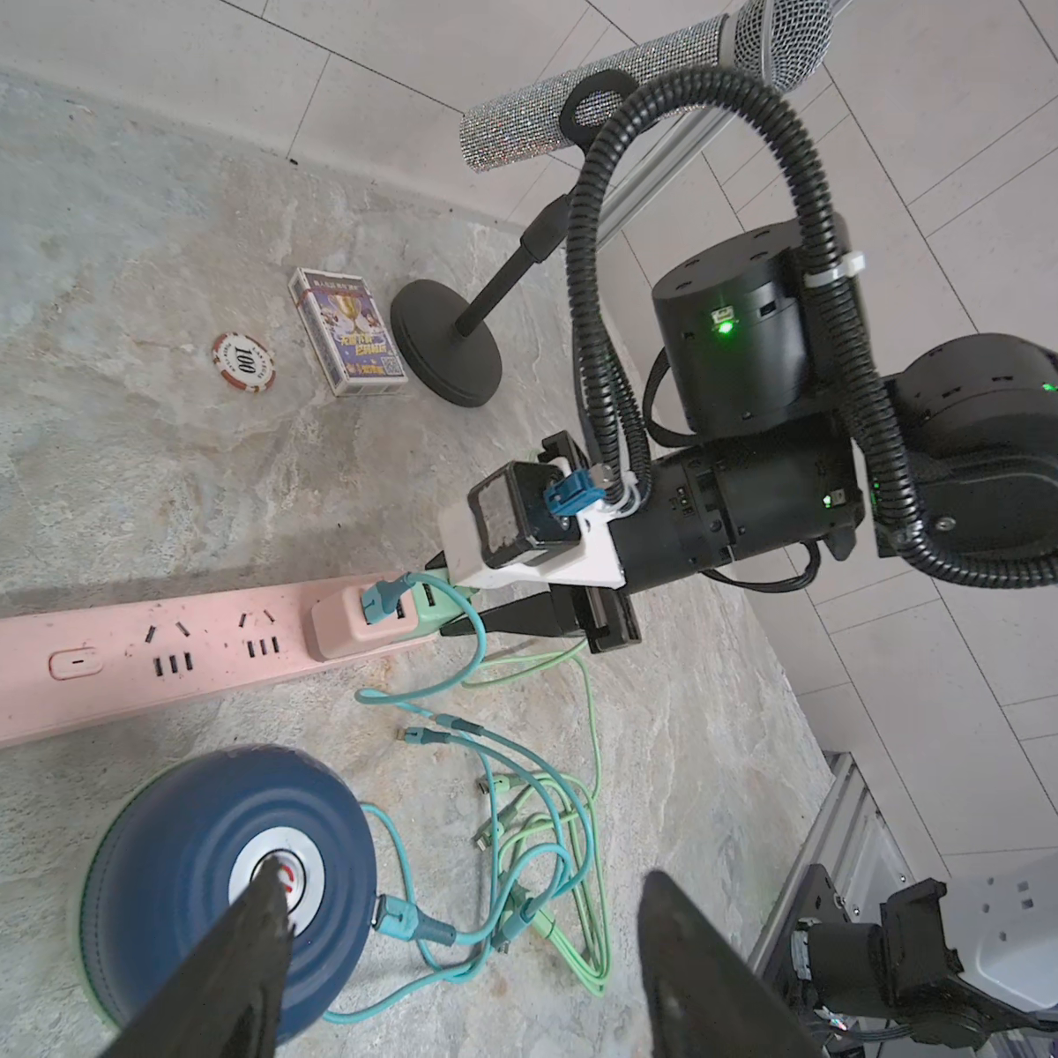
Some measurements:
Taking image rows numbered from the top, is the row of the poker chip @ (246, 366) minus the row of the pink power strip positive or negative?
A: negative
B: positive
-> A
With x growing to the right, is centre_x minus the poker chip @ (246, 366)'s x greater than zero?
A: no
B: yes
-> B
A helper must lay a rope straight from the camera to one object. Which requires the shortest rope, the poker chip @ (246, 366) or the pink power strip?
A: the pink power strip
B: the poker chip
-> A
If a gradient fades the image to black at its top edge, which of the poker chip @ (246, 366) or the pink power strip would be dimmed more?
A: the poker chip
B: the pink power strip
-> A
